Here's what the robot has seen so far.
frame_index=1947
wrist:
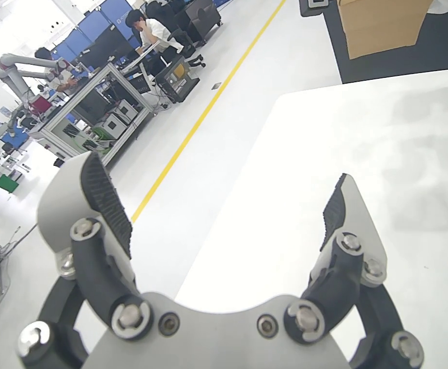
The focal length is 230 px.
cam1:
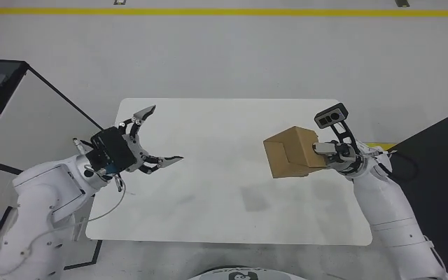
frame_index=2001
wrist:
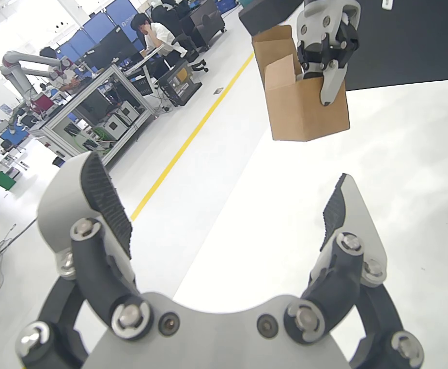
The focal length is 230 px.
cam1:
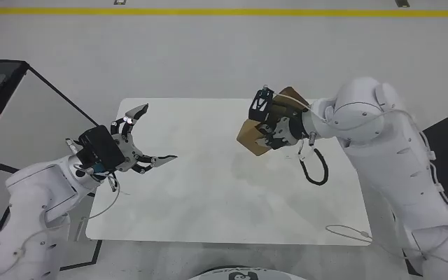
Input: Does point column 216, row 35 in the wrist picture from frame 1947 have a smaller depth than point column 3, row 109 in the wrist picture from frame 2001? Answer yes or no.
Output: yes
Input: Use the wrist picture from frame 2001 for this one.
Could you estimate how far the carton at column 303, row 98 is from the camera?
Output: about 0.31 metres
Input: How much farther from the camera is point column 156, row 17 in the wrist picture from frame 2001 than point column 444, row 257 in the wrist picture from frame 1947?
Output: 2.80 metres
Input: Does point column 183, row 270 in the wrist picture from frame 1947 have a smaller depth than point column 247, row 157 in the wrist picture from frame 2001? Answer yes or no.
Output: yes
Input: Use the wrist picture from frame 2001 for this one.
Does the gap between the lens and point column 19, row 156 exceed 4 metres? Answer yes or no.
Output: yes
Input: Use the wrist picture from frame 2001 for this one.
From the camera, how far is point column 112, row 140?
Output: about 2.94 metres
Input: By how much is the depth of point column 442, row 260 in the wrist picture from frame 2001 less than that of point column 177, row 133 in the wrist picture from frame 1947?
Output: 2.21 metres
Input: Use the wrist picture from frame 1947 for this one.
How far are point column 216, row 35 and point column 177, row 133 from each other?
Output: about 2.70 metres
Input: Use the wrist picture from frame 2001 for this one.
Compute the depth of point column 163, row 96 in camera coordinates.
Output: about 3.17 metres
